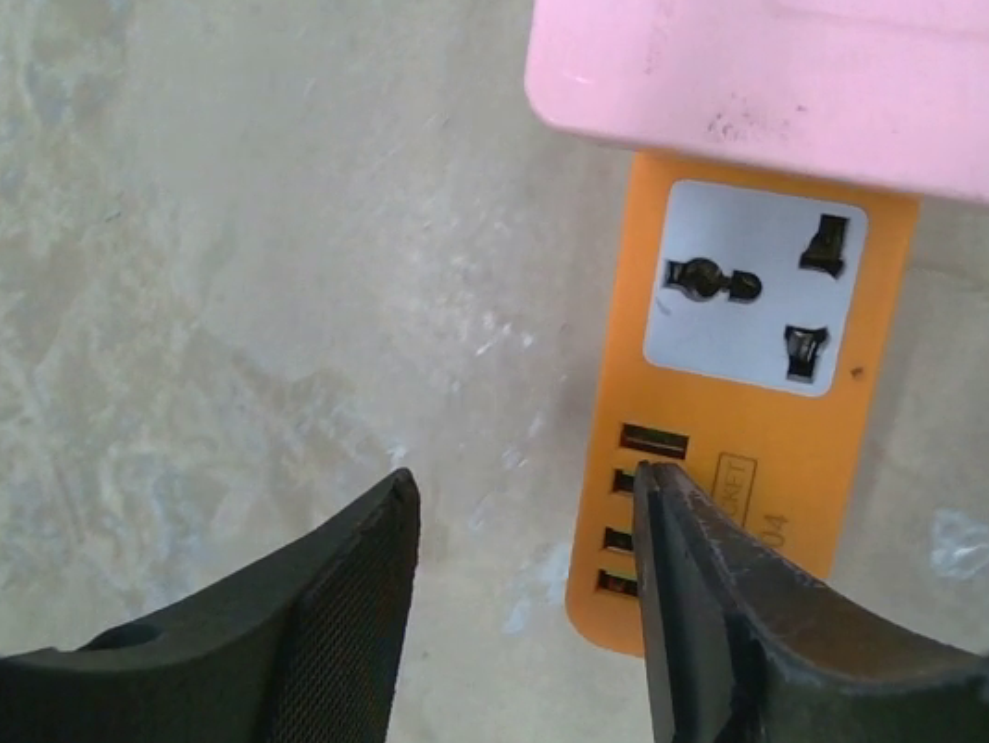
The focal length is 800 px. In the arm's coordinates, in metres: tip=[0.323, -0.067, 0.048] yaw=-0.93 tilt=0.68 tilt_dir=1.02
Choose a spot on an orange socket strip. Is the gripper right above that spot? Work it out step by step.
Orange socket strip: at (762, 441)
Where the gripper would land: (594, 418)
Error right in the picture ≈ 0.040 m
Error up in the picture ≈ 0.010 m (measured in the arm's xy plane; from this camera angle, the point appears below the landing spot)
Picture right, in the arm's axes = (cos(yaw), sin(yaw)) = (cos(-0.93), sin(-0.93)) = (0.598, -0.802)
Picture up, in the arm's axes = (-sin(yaw), cos(yaw)) = (0.802, 0.598)
Move = error right × picture right + error up × picture up = 0.040 × (0.598, -0.802) + 0.010 × (0.802, 0.598) = (0.032, -0.026) m
Target = tip + move = (0.323, -0.067) + (0.032, -0.026) = (0.355, -0.093) m
Distance to move = √(0.032² + (-0.026)²) = 0.041 m
Lined up (within 0.02 m)? 0.041 ≥ 0.02, so no
